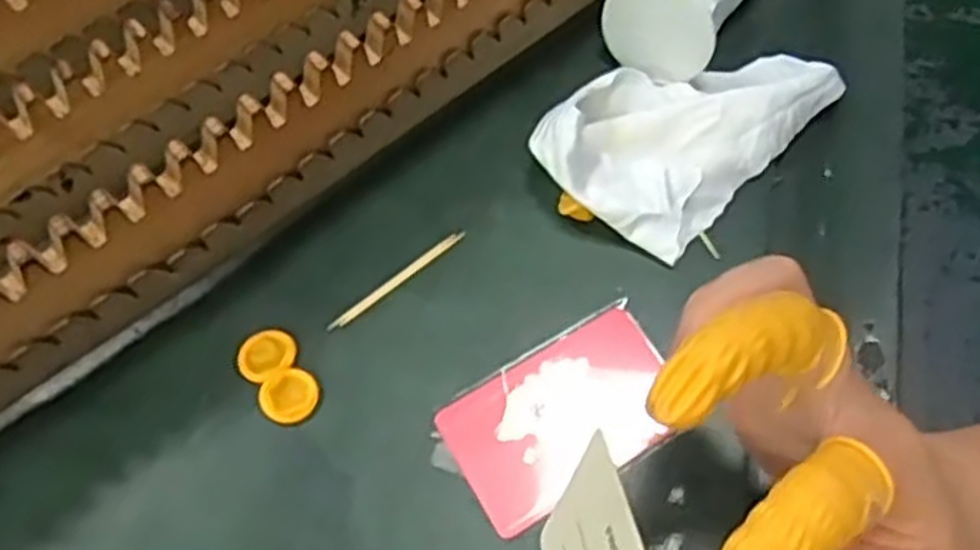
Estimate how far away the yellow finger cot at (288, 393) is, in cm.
34.0
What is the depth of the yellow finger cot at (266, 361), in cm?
34.9
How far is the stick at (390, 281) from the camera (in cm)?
36.8
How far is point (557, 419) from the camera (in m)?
0.340
